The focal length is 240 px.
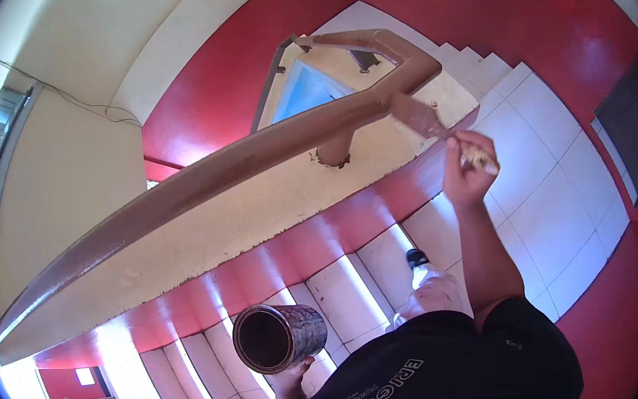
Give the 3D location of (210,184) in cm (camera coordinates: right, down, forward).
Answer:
(-14.5, -1.9, 30.1)

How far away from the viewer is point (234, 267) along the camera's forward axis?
127.1cm

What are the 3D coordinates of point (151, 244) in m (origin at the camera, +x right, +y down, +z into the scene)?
(-0.317, 0.087, 0.374)

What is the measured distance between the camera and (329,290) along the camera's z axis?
1262 mm

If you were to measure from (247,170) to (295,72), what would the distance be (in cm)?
162.6

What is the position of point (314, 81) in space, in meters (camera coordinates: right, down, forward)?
(-0.038, -0.900, 1.703)

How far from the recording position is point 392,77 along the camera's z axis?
0.348 m

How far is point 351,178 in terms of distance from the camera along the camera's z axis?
437mm

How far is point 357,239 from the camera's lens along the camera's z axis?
1.286 m

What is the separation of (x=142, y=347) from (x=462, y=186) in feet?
5.415

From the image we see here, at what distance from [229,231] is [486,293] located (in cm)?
42.6

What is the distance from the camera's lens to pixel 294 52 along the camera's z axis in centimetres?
151.0

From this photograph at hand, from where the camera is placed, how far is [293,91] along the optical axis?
6.047ft

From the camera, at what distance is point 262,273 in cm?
126.5

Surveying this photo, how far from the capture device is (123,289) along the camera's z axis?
32.9cm

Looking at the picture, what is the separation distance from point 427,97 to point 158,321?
1.530 m
